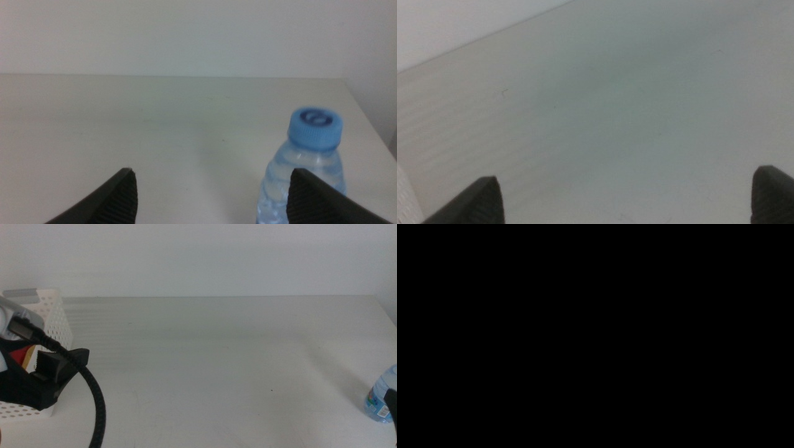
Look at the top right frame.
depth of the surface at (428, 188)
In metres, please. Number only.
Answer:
0.460
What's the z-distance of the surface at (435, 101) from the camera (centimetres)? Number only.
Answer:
54.1
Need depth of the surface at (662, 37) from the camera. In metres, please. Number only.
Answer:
0.550
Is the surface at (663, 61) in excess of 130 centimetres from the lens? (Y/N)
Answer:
N.
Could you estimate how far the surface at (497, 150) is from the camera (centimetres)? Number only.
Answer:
47.6
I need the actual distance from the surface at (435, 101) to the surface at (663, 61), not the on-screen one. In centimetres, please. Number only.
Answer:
29.9
